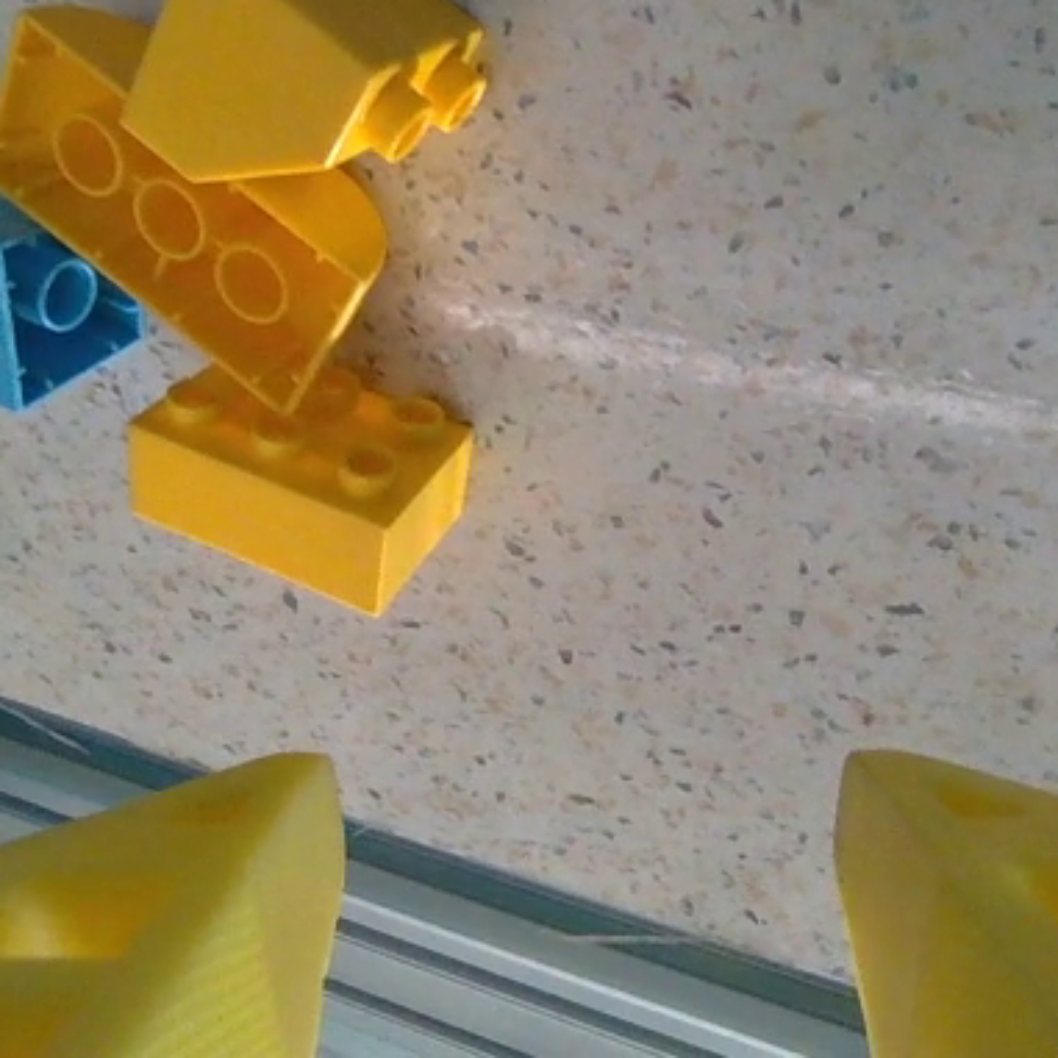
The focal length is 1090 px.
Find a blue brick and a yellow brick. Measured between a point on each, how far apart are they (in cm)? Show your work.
Blue brick: at (20, 315), depth ≈ 18.1 cm
Yellow brick: at (334, 495), depth ≈ 16.7 cm
Offset in the image plane ≈ 6.3 cm
Depth offset = 18.1 - 16.7 = 1.4 cm
Straight-line distance = sqrt(offset in the image plane^2 + depth offset^2) = sqrt(6.3^2 + 1.4^2) = 6.5 cm
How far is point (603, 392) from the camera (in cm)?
17.6
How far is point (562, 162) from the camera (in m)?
0.16
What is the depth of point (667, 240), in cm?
16.0
